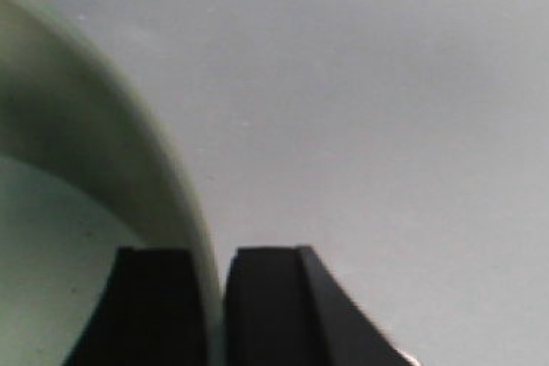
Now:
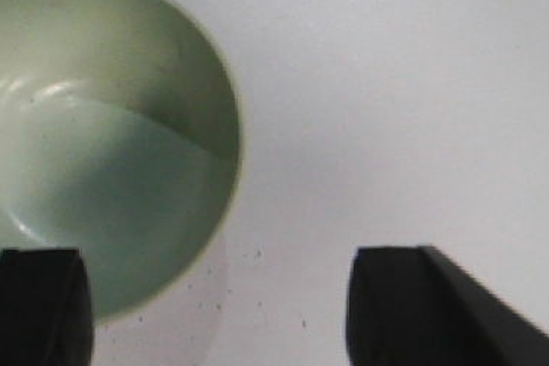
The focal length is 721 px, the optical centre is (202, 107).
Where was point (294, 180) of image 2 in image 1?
[312, 206]
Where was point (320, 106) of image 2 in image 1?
[351, 80]
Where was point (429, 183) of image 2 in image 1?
[534, 197]
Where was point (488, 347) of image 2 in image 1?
on the gripper
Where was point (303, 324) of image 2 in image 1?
out of view
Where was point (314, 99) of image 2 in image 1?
[341, 68]
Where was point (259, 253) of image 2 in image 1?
hidden
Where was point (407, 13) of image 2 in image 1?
out of view
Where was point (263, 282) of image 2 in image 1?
out of view
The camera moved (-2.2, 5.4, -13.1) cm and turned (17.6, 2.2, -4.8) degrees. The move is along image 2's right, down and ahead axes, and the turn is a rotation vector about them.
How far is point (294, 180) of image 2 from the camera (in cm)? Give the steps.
Match in image 1: (312, 206)
Lens distortion: small
Without the rotation = (312, 206) rotated by (-17.6, -2.2, 4.8) degrees = (274, 457)
Disparity in y = 457 − 180 = 277 px
Pixels from centre = 457 − 107 = 350 px
Depth = (focal length × move down − pixels from centre × move ahead) ÷ disparity = (721 × 5.4 − 350 × (-13.1)) ÷ 277 = (3893.4 − (-4585)) ÷ 277 = 8478.4 ÷ 277 = 30.6 cm
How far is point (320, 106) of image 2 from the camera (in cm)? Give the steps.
Match in image 1: (351, 80)
Lens distortion: small
Without the rotation = (351, 80) rotated by (-17.6, -2.2, 4.8) degrees = (320, 318)
Disparity in y = 318 − 106 = 212 px
Pixels from centre = 318 − 107 = 211 px
Depth = (focal length × move down − pixels from centre × move ahead) ÷ disparity = (721 × 5.4 − 211 × (-13.1)) ÷ 212 = (3893.4 − (-2764.1)) ÷ 212 = 6657.5 ÷ 212 = 31.4 cm
